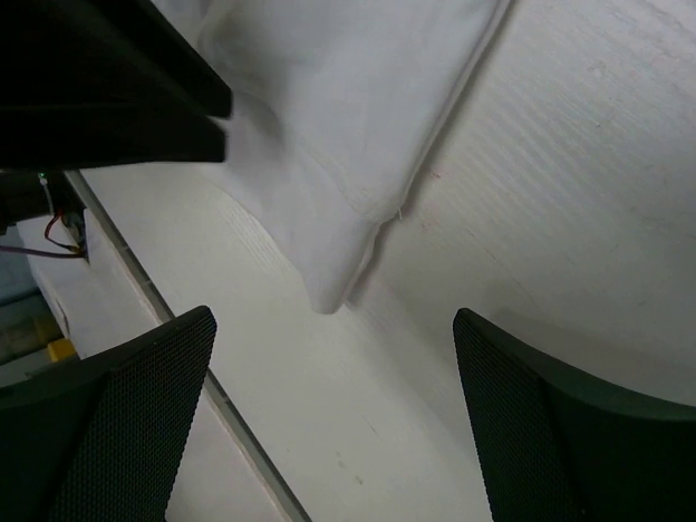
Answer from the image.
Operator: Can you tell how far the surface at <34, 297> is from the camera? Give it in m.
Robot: Approx. 4.339 metres.
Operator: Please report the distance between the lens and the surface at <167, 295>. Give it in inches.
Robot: Approx. 16.3 inches.
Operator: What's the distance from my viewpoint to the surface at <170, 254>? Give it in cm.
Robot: Approx. 37.7 centimetres.
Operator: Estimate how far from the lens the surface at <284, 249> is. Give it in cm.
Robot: Approx. 23.6 centimetres.
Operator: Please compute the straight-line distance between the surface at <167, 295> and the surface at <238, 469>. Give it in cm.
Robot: Approx. 18.0 centimetres.
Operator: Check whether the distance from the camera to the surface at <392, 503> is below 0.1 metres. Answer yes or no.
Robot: No.
